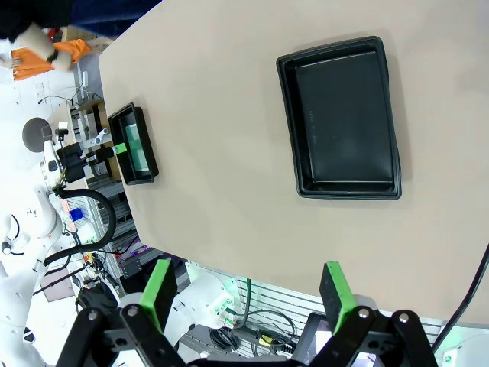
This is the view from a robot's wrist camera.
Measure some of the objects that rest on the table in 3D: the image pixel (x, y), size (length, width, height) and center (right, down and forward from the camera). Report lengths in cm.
- black plastic tray: [336, 97]; [18.8, 13.6, 3.1]; [12.1, -7.7, 31.7] cm

